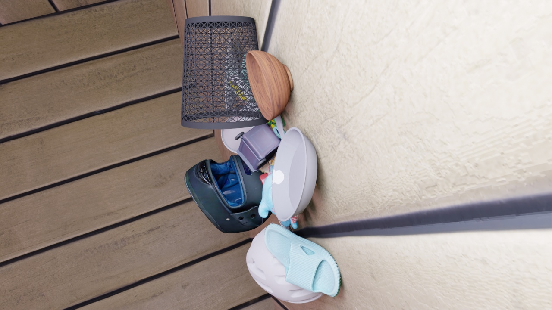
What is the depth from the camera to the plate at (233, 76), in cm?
125.1
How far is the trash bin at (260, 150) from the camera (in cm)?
105.9
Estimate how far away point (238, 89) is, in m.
1.12
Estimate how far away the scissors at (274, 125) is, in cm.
103.4
